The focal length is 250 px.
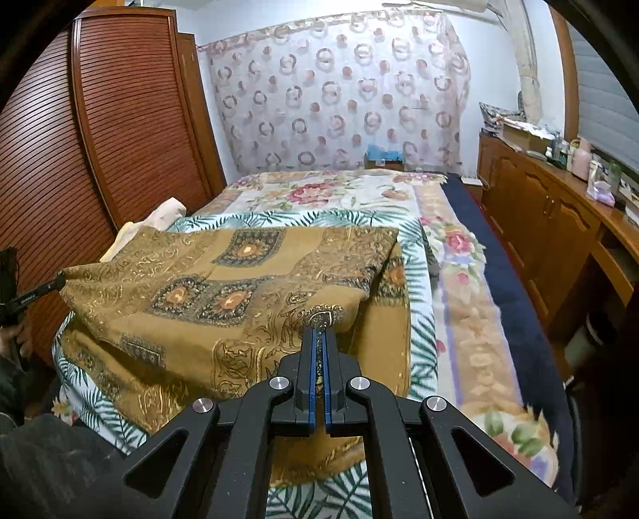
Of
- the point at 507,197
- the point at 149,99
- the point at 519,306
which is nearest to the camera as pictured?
the point at 519,306

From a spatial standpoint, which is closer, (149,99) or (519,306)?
(519,306)

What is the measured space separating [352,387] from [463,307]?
24.06 inches

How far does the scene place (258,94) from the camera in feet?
5.767

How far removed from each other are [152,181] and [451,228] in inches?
53.75

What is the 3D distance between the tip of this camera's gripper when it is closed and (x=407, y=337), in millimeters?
147

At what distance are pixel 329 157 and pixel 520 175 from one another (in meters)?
1.557

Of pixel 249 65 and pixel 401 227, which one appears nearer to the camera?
pixel 401 227

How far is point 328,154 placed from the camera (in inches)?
79.86

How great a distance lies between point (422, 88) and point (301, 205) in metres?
1.486

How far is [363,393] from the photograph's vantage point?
0.072m

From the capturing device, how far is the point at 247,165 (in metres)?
2.239

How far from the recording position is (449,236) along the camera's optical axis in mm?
832

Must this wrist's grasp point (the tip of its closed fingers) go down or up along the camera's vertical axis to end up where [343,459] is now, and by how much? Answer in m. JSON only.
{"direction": "down", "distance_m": 0.115}

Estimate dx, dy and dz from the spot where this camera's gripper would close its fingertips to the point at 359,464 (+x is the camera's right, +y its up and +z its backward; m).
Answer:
(0.030, -0.118, -0.027)

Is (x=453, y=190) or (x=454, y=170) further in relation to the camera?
(x=454, y=170)

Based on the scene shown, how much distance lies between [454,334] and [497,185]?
1601 mm

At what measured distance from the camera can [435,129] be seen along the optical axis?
1.660 metres

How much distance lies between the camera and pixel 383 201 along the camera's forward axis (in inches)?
43.47

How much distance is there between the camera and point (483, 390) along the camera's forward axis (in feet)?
1.259

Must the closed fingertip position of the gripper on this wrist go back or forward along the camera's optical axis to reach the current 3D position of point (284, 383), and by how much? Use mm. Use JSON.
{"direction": "back", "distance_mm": 53}

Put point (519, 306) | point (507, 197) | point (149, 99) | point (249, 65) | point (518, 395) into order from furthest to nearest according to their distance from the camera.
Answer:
point (249, 65) > point (507, 197) > point (149, 99) > point (519, 306) > point (518, 395)

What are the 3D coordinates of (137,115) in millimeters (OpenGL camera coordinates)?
(-867, 737, -765)

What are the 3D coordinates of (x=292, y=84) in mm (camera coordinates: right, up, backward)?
(-236, 1573, -1671)

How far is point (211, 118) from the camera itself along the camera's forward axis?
195.8 centimetres

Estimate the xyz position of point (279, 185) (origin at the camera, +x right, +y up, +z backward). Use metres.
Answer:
(-0.238, 0.496, -1.379)

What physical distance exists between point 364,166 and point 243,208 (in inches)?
47.30
